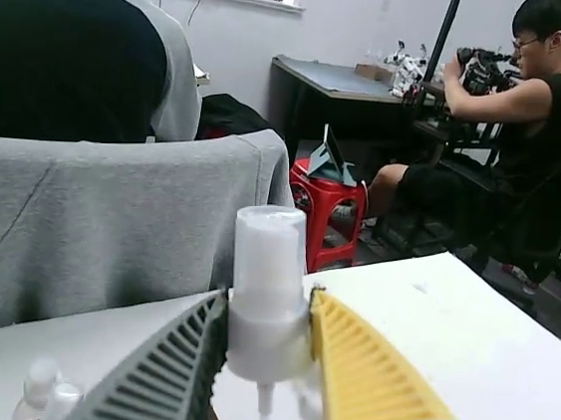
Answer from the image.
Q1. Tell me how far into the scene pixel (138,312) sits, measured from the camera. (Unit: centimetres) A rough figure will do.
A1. Around 56 centimeters.

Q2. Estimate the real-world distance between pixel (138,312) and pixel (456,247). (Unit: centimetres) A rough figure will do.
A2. Around 176 centimeters.

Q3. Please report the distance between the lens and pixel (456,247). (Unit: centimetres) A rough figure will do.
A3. Around 202 centimeters.

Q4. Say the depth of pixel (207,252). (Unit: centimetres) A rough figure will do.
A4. Around 61 centimeters.

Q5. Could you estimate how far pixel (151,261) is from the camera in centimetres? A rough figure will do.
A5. Around 57 centimeters.

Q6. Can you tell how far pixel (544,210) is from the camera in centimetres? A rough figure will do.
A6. Around 162 centimeters.

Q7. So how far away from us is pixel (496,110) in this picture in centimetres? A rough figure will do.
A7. Around 155 centimeters.

